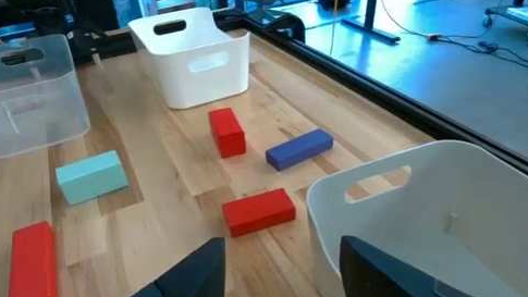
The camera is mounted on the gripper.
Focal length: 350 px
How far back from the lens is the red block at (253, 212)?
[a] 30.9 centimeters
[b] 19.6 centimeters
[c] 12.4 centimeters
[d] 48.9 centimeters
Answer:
[a]
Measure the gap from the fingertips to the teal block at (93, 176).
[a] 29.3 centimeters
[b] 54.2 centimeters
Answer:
[a]
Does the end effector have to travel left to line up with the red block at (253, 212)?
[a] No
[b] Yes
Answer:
[b]
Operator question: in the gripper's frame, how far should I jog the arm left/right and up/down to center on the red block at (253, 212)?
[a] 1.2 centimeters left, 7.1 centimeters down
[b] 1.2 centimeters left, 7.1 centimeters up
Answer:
[a]
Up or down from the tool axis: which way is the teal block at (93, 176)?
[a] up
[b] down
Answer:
[b]
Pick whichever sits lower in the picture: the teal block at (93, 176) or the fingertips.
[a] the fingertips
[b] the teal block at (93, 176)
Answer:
[a]
